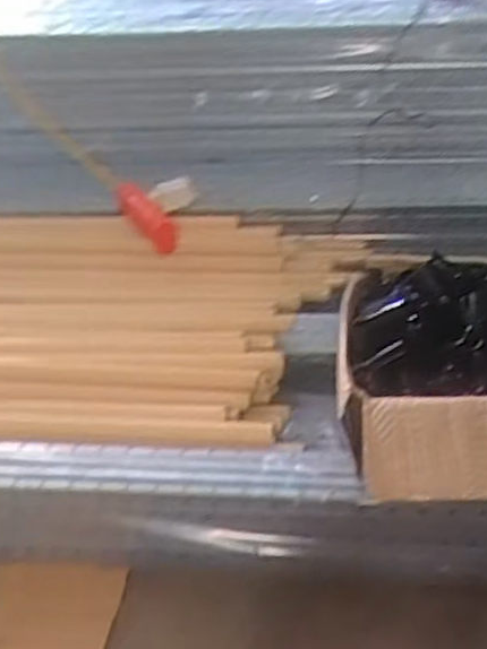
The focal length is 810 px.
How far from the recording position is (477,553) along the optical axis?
99.7 centimetres

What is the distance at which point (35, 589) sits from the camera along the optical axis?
1049 mm

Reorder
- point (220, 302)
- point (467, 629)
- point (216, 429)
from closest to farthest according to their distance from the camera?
1. point (467, 629)
2. point (216, 429)
3. point (220, 302)

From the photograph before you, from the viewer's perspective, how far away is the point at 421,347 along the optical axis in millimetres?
979

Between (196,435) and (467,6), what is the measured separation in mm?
938

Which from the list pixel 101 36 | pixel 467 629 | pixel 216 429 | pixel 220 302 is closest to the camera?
pixel 467 629

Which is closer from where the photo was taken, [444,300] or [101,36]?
[444,300]

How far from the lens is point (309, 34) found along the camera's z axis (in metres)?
1.447

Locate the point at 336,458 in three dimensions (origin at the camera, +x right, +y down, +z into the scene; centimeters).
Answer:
(11.6, 16.6, 99.1)

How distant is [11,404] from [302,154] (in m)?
0.718

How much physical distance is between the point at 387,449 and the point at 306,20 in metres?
0.890

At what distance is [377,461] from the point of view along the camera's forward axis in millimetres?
832

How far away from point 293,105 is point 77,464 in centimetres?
79.7

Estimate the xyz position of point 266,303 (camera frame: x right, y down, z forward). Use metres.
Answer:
(0.038, -0.032, 1.300)

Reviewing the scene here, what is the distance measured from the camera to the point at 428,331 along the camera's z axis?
99.0 cm

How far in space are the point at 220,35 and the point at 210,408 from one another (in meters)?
0.712

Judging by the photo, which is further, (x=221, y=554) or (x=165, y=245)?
(x=165, y=245)

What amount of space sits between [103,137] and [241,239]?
0.346 metres

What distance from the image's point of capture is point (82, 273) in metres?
1.366

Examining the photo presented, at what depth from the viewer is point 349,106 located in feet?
4.853

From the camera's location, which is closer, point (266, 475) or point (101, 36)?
point (266, 475)

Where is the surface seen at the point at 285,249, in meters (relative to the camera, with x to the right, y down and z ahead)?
(0.074, -0.127, 1.391)

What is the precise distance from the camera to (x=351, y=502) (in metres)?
0.946
